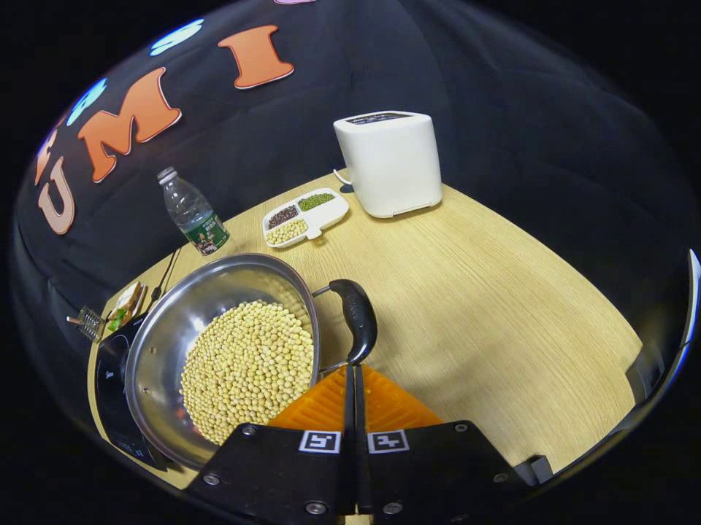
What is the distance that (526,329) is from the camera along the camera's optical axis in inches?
5.94

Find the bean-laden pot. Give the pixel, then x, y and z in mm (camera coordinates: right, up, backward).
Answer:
[220,351], at (-143, -110, -211)

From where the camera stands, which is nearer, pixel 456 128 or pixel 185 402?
pixel 185 402

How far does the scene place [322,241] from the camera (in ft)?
1.078

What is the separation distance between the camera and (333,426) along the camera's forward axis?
74 millimetres

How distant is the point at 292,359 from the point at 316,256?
161 millimetres

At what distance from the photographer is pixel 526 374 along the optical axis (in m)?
0.122

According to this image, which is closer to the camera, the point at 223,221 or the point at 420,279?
the point at 420,279

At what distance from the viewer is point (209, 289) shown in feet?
0.821

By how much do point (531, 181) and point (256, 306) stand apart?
2.384ft

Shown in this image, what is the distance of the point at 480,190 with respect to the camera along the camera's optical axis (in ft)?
2.045

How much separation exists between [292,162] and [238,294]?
469mm

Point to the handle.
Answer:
(355, 322)

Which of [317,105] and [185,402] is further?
[317,105]

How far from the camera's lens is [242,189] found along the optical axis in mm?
563

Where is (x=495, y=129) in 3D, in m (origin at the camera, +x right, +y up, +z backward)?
(0.393, 0.417, -0.441)

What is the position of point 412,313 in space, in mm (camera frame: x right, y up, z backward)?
(57, -52, -203)

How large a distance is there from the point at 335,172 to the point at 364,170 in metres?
0.290

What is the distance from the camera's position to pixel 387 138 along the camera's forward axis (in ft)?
0.760
